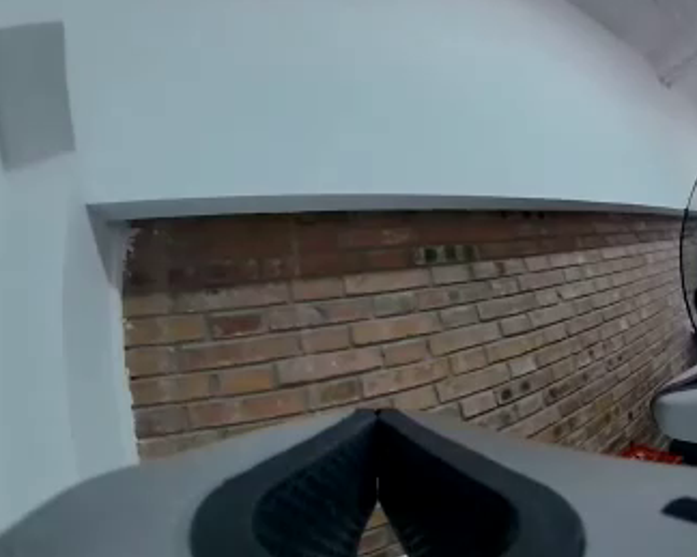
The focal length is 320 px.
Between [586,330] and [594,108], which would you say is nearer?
[586,330]

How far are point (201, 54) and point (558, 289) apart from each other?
1.226m

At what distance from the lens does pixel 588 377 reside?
92.1 centimetres

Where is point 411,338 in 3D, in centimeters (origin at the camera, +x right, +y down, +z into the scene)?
(15.2, 14.7, 77.2)

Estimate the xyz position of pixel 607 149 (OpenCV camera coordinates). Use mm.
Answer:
(1108, -540, 1082)

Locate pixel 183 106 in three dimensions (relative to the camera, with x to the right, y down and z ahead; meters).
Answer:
(-0.337, -0.340, 0.569)

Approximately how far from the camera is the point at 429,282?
824 millimetres

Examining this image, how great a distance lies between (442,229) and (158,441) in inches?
33.28

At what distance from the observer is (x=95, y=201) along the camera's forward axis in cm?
49.0

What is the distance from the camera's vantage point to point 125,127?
52.4 cm

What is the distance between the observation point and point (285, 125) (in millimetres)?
630

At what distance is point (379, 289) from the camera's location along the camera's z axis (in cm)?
77.9

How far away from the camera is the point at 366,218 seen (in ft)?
2.667

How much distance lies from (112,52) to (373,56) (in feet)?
2.098

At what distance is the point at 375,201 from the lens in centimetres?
69.9

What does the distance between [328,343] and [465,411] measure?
39.5cm

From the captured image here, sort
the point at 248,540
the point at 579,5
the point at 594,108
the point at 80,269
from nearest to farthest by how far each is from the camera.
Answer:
the point at 248,540, the point at 80,269, the point at 594,108, the point at 579,5

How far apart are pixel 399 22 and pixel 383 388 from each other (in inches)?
41.69

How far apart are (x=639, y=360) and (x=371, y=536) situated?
48.57 inches

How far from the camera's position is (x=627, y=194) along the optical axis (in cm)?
104.7

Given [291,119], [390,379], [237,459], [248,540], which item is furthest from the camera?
[390,379]

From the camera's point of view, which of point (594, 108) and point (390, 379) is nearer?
point (390, 379)

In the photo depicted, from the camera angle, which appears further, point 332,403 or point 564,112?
point 564,112
